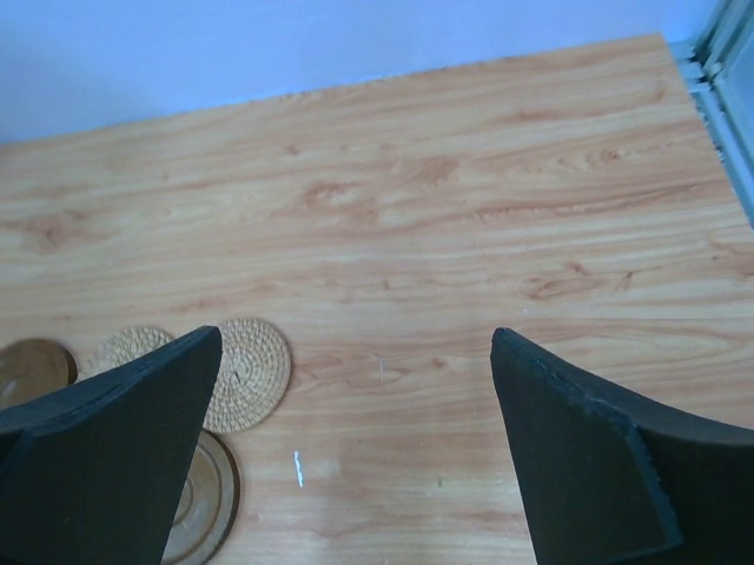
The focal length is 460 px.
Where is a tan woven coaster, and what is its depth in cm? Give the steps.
Location: (255, 365)
Edges: (242, 429), (258, 319)
Size in pixels = √((258 - 242)² + (429 - 319)²) = 111 px
True size ≈ 9.3 cm
Distance = focal length × true size / size in pixels = 460 × 9.3 / 111 = 38.5 cm
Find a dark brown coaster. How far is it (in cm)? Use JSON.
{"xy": [38, 367], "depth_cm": 42.3}
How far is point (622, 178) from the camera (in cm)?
41.0
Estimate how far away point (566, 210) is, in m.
0.41
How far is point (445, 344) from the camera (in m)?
0.37
